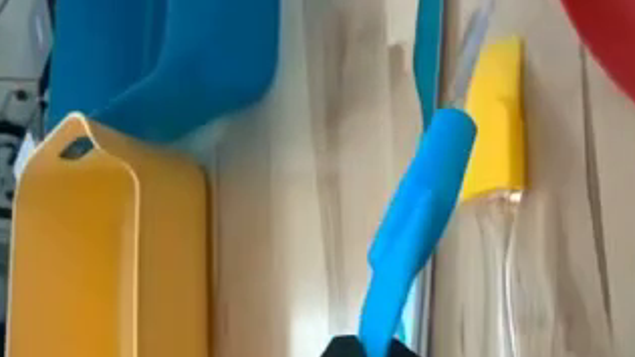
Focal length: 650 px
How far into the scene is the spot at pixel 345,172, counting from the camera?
29.7 centimeters.
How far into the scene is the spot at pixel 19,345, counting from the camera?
41.0 centimeters.
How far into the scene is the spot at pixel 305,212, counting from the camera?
31.7 centimeters.
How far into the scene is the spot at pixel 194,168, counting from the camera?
38.7 centimeters.
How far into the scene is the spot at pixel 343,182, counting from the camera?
29.8 centimeters.
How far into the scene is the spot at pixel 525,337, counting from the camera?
21.2 centimeters.
